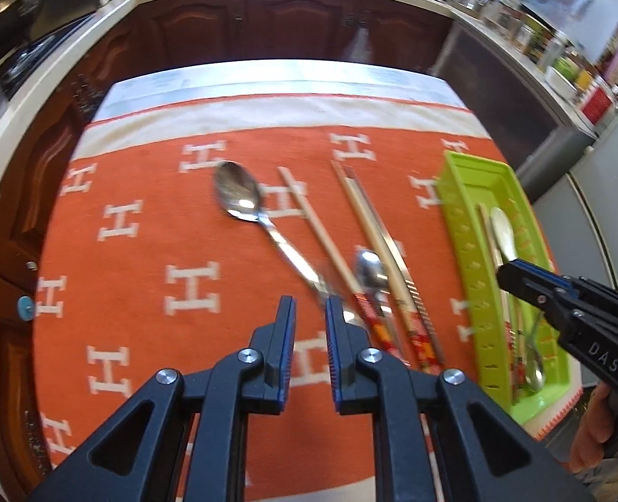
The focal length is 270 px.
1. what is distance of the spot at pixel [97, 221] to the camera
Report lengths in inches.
8.8 inches
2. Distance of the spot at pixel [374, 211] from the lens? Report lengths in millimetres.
268 millimetres
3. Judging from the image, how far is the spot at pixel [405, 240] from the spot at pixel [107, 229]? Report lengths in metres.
0.309 metres
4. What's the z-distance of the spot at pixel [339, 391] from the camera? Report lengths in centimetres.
7.0 centimetres
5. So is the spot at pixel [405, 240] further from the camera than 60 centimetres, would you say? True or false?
False
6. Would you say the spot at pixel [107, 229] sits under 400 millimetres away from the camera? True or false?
True
